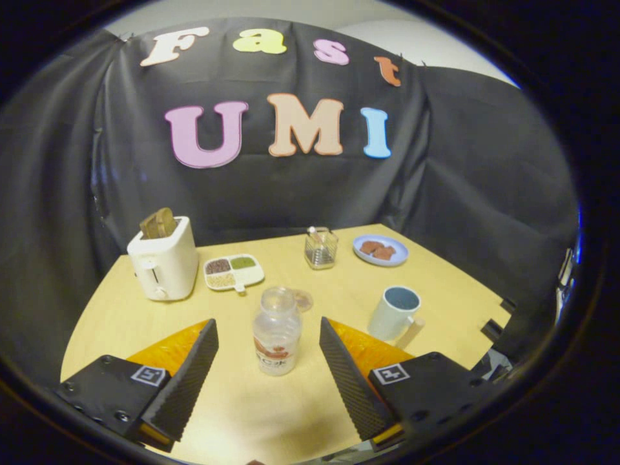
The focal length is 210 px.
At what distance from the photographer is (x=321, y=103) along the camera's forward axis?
735 millimetres

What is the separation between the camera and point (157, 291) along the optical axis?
353mm

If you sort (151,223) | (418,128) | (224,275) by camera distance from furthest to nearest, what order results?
(418,128) → (224,275) → (151,223)

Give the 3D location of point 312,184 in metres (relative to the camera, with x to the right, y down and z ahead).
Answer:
(0.017, -0.232, 0.873)

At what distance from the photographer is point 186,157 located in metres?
0.625

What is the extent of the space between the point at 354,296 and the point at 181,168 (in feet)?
2.424

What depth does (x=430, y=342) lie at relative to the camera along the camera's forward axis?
331 millimetres

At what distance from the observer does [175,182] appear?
0.642 meters

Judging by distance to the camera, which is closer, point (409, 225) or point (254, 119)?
point (254, 119)

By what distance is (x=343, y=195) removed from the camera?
0.955m

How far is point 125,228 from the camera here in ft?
1.962

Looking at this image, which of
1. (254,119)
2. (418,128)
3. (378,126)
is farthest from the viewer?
(418,128)

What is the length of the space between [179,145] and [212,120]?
16.0cm

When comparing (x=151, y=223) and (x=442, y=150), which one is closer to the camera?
(x=151, y=223)

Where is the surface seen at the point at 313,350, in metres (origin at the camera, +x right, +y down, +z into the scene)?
(0.015, 0.241, 0.326)

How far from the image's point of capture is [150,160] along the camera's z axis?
0.564 m

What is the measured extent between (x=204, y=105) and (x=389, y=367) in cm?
87.9

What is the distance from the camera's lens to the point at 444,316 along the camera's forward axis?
0.408 m

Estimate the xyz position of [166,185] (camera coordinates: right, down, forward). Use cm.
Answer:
(-51.4, -21.0, 63.0)

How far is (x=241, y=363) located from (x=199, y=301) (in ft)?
0.679

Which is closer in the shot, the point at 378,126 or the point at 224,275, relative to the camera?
the point at 224,275

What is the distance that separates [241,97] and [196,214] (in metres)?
0.552

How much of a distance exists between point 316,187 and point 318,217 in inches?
6.13
